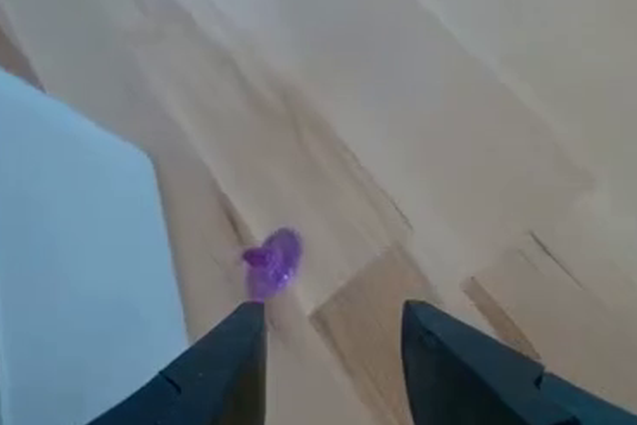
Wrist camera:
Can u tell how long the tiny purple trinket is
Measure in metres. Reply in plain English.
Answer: I'd put the tiny purple trinket at 0.023 meters.
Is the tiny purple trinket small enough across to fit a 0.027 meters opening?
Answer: Yes
